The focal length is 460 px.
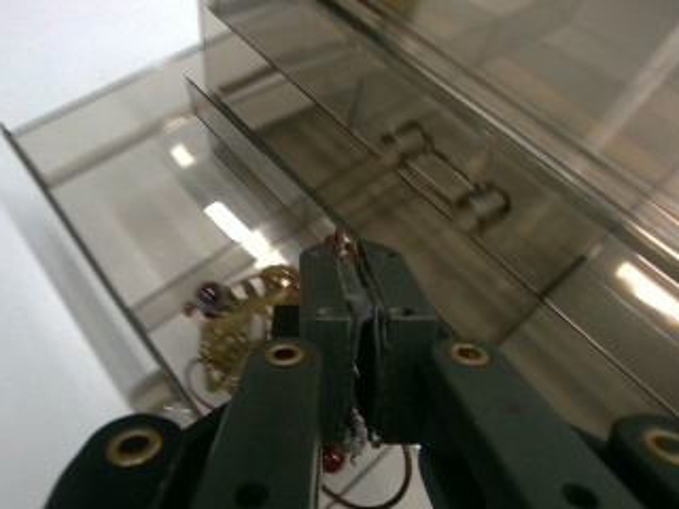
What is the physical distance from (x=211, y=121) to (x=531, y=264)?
0.15 metres

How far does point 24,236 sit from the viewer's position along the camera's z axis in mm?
184

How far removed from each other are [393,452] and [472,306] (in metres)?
0.06

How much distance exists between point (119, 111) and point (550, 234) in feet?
0.71

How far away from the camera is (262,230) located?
0.20m

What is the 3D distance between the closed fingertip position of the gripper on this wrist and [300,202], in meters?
0.08

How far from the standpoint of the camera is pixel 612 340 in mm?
111

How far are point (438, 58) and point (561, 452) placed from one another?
3.66 inches

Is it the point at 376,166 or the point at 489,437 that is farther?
the point at 376,166

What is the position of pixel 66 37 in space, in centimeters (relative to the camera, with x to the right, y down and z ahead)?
(-16.1, -12.9, 25.9)

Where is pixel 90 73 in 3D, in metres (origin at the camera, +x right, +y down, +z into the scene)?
(-0.138, -0.101, 0.245)

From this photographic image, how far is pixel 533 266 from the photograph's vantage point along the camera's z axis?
0.376 ft

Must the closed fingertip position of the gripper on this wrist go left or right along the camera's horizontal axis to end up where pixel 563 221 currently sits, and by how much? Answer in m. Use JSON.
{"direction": "right", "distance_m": 0.048}

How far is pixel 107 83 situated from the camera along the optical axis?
24.2 cm

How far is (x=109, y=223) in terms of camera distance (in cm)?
19.4

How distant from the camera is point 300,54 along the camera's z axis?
142mm

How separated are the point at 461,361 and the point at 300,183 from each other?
0.415ft

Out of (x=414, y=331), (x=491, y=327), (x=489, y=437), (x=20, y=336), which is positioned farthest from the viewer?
(x=20, y=336)

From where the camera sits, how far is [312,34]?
0.440ft

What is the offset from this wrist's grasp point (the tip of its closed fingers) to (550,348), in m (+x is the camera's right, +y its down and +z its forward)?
(0.056, 0.019, 0.016)

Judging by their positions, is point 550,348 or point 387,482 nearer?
point 550,348

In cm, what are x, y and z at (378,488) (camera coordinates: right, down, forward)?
(1.3, 7.9, 15.5)

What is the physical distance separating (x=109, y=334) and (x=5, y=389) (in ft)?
0.12

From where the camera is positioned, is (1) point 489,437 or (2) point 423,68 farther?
(2) point 423,68

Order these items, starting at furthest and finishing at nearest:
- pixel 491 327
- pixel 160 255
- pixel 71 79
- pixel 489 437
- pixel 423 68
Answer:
1. pixel 71 79
2. pixel 160 255
3. pixel 491 327
4. pixel 423 68
5. pixel 489 437

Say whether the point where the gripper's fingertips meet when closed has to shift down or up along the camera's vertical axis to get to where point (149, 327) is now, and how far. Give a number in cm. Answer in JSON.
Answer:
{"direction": "down", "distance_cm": 2.2}

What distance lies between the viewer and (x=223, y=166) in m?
0.22
